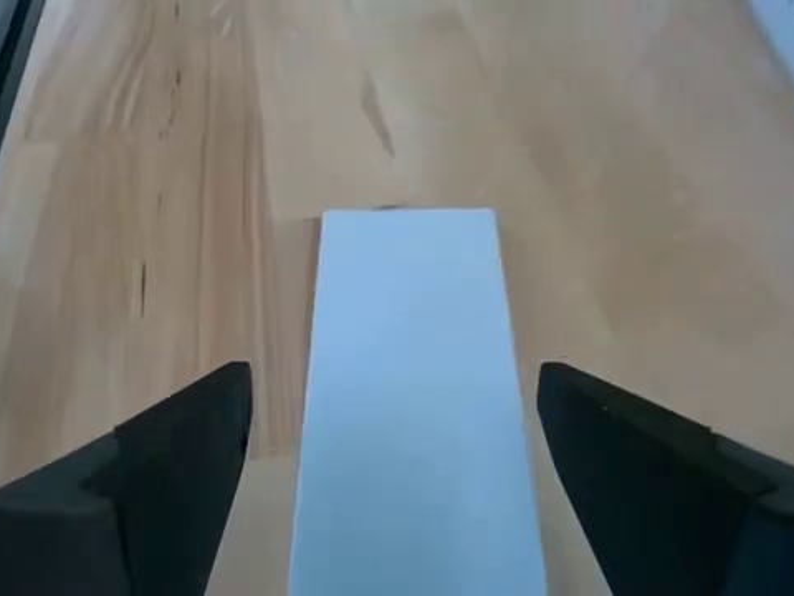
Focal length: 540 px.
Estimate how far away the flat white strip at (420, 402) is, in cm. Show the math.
Physical span ≈ 5.1 cm
Opposite edges: (305, 402), (521, 402)
Span in pixels = 521 - 305 = 216 px
Distance from the camera = focal length * physical span / span in pixels = 540 * 5.1 / 216 = 12.8 cm
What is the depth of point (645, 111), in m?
0.19
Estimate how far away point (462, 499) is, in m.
0.11
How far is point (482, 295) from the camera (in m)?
0.14
